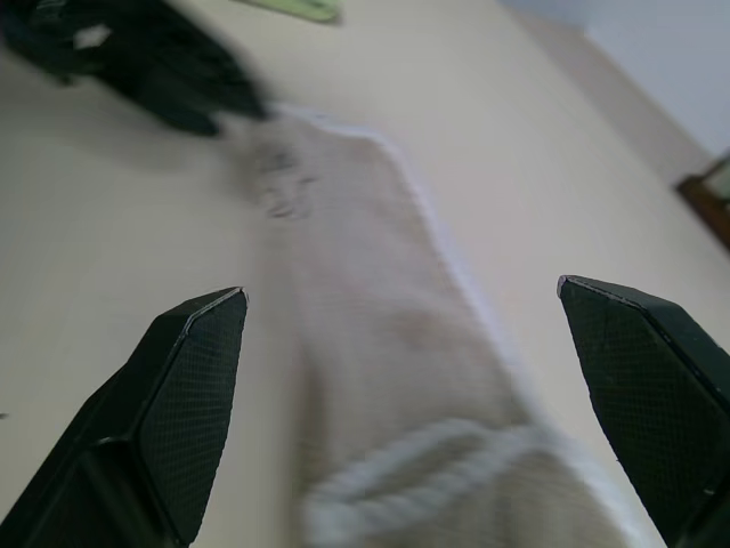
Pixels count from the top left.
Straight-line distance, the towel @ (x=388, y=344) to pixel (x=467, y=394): 3.9 centimeters.
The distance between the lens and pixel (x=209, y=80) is 21.3 centimeters.
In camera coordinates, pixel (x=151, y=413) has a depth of 5.9 centimeters.
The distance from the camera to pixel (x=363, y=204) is 24.6 centimeters.
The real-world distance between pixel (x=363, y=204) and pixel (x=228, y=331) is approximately 16.5 centimeters.
